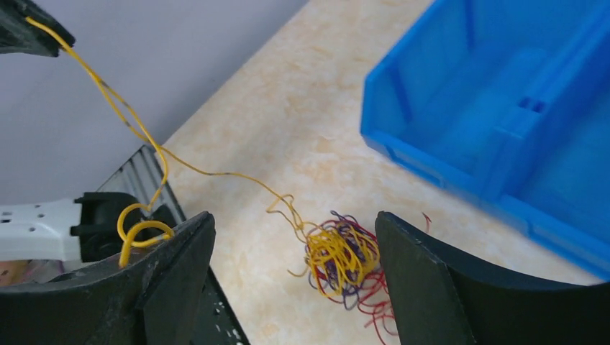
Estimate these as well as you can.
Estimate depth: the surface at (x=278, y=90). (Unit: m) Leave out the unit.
0.572
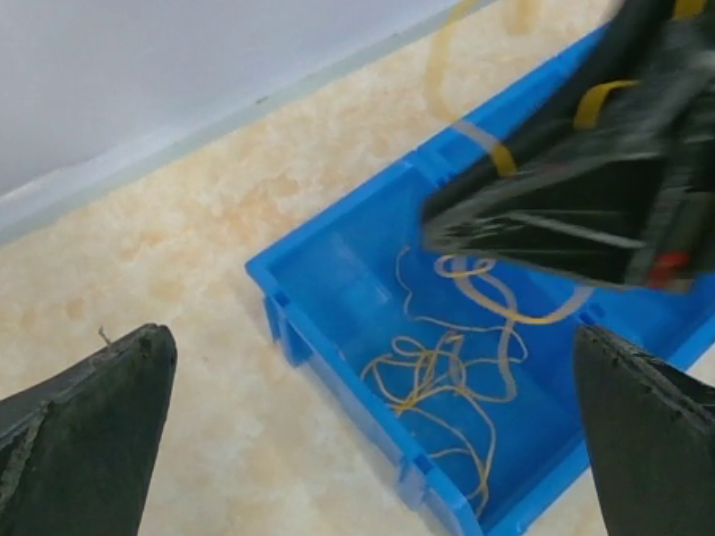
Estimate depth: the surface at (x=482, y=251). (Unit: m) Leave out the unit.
0.256
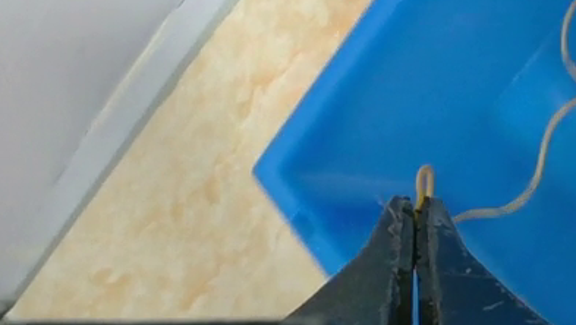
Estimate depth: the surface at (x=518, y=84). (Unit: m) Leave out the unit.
0.298
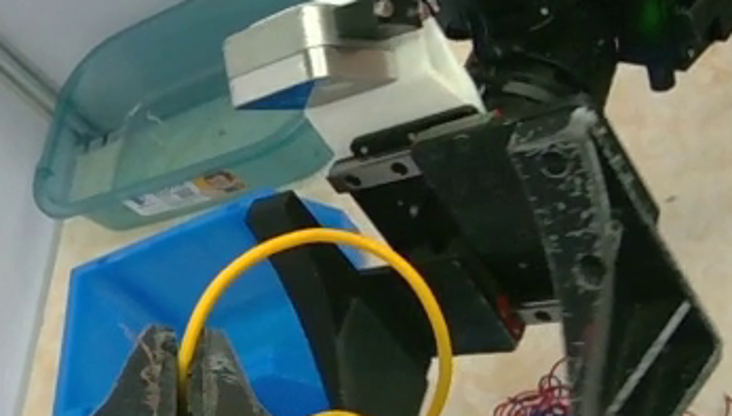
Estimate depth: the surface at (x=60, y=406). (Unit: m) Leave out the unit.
0.683
